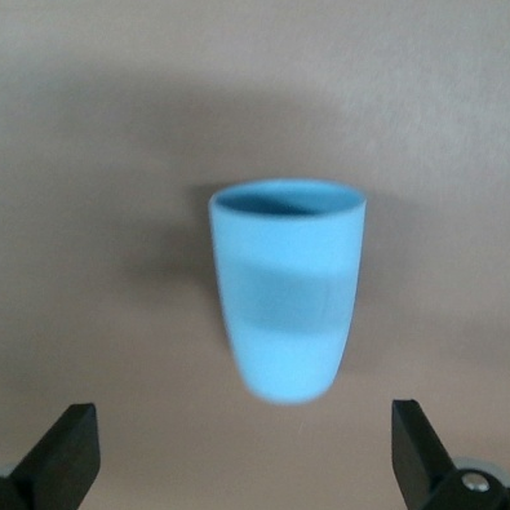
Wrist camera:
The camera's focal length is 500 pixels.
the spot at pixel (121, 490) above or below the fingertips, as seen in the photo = Below.
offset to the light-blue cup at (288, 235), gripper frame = Right by 1.6 centimeters, up by 4.9 centimeters and forward by 7.0 centimeters.
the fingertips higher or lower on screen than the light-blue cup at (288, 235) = Lower.
